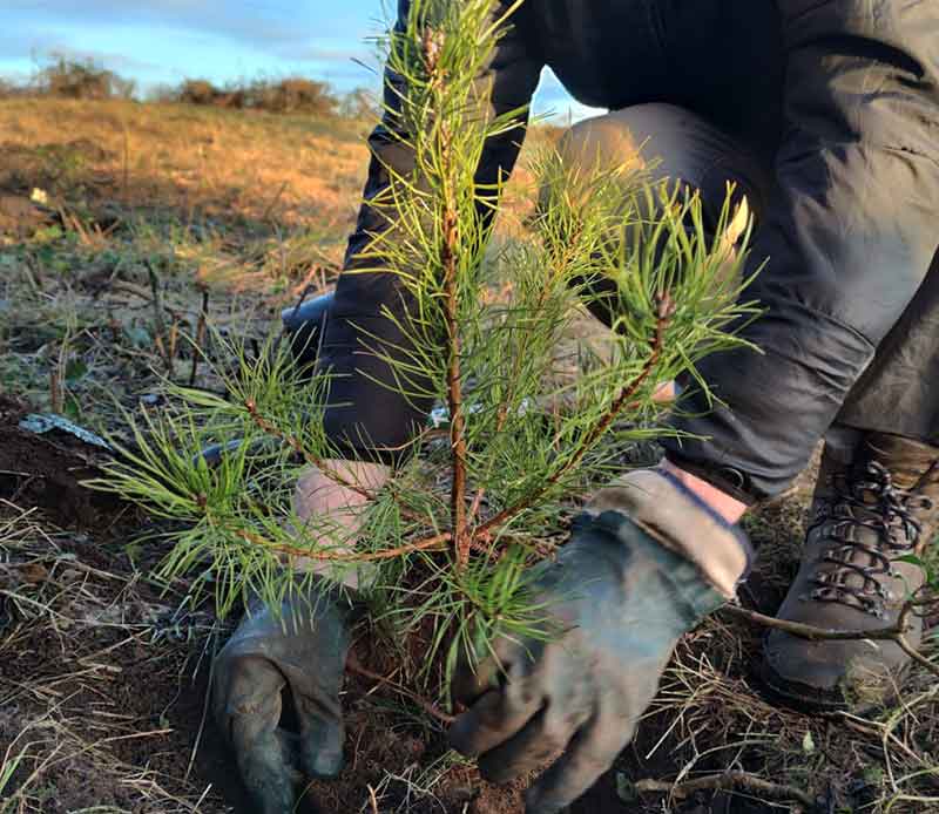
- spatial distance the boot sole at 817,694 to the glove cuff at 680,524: 27.8 centimeters
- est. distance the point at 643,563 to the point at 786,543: 43.8 centimeters
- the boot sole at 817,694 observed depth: 109.1 centimeters
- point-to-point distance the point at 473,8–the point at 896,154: 35.8 centimeters
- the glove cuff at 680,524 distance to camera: 90.3 centimeters
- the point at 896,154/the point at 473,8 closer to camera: the point at 473,8
